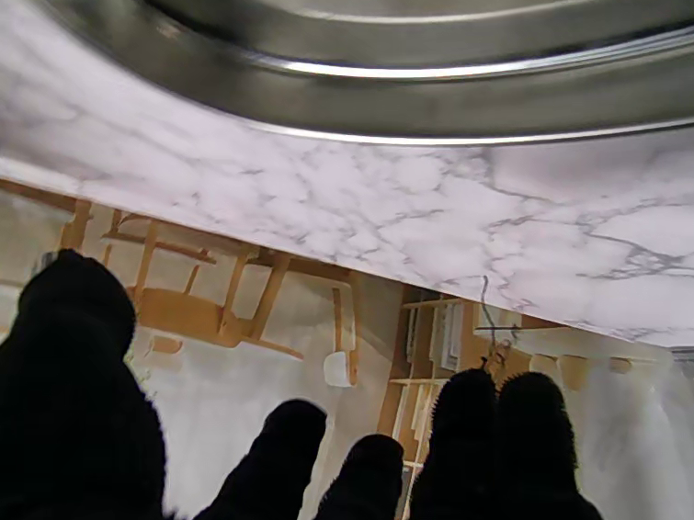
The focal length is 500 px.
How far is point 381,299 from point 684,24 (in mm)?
636

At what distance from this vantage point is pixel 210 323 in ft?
2.181

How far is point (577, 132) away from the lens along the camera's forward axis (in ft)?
0.433

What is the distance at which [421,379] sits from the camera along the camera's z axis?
2.393ft

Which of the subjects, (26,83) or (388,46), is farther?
(26,83)

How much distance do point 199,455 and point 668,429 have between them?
29.29 inches

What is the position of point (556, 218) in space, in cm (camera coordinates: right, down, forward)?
(9.5, -1.8, 24.0)

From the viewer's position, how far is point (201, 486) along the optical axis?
1.994 ft

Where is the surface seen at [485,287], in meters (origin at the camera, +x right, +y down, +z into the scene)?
(0.111, 0.023, 0.414)

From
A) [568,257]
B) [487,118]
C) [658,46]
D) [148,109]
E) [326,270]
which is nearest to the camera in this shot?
[658,46]

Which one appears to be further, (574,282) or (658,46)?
(574,282)

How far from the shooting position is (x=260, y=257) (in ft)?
2.328

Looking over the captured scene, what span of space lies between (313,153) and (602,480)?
0.823m

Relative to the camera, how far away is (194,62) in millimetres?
152

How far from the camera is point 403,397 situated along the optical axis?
716 mm

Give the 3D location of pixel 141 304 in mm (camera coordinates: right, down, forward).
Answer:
(-276, 60, 650)

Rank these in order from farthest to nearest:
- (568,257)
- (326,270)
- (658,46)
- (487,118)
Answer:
(326,270) → (568,257) → (487,118) → (658,46)

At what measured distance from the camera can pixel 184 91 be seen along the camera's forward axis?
0.151 m

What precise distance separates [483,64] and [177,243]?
60.8 cm

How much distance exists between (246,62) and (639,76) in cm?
10.4

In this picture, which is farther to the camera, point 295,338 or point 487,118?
point 295,338

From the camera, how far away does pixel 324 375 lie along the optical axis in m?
0.689

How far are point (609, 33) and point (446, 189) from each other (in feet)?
0.382
